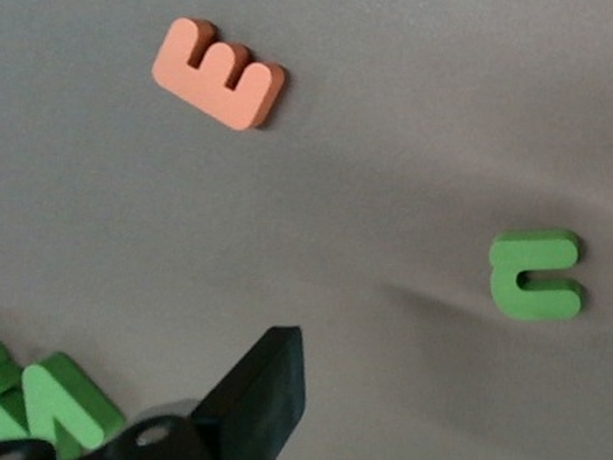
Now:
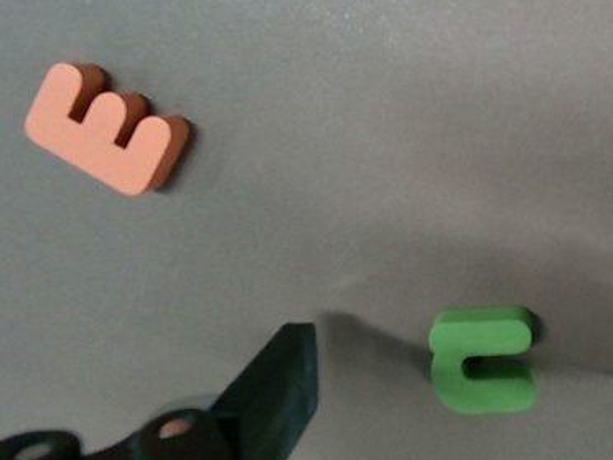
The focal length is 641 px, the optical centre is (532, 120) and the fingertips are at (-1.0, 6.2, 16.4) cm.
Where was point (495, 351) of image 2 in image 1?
[546, 266]
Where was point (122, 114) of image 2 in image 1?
[231, 61]
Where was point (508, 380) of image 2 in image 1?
[557, 291]
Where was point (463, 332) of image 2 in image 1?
[518, 249]
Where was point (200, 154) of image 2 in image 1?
[293, 96]
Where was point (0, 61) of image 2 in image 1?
[130, 18]
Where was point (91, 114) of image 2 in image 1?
[206, 61]
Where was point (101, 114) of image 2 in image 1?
[214, 61]
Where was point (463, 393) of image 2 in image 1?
[518, 302]
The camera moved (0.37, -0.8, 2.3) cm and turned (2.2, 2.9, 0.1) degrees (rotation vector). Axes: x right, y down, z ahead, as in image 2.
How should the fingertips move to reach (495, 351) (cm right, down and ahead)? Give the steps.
Match in image 1: (546, 266)
Lens distortion: small
With the camera's turn undone = (546, 266) rotated by (-2.2, -2.9, -0.1) degrees = (514, 292)
Shift in y = 292 − 351 = -59 px
Pixels from centre = 292 − 120 = 172 px
Depth = (focal length × move down − pixels from centre × move ahead) / shift = (641 × (-0.8) − 172 × 2.3) / (-59) = (-512.8 − 395.6) / (-59) = -908.4 / (-59) = 15.4 cm
Right of the camera = (x − centre x) × depth / focal length = (495 − 532) × 15.4 / 641 = -0.9 cm
Down from the camera = (y − centre y) × depth / focal length = (351 − 120) × 15.4 / 641 = 5.5 cm
From the fingertips = (right, down, depth) − fingertips = (-0.9, 5.5, 15.4) − (-1.0, 6.2, 16.4) = (0.1, -0.7, -1.0) cm
Is that point where the fingertips would close? yes
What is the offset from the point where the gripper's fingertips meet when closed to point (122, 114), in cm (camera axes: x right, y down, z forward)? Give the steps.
Match in image 1: (231, 61)
Lens distortion: small
With the camera's turn undone = (231, 61) rotated by (-2.2, -2.9, -0.1) degrees = (191, 85)
Shift in x = 191 − 122 = 69 px
Pixels from centre = 191 − 532 = -341 px
Depth = (focal length × move right − pixels from centre × move ahead) / shift = (641 × 0.37 − (-341) × 2.3) / 69 = (237.17 − (-784.3)) / 69 = 1021.47 / 69 = 14.8 cm
Right of the camera = (x − centre x) × depth / focal length = (122 − 532) × 14.8 / 641 = -9.5 cm
Down from the camera = (y − centre y) × depth / focal length = (114 − 120) × 14.8 / 641 = -0.1 cm
From the fingertips = (right, down, depth) − fingertips = (-9.5, -0.1, 14.8) − (-1.0, 6.2, 16.4) = (-8.5, -6.3, -1.6) cm
Is that point where the fingertips would close? no
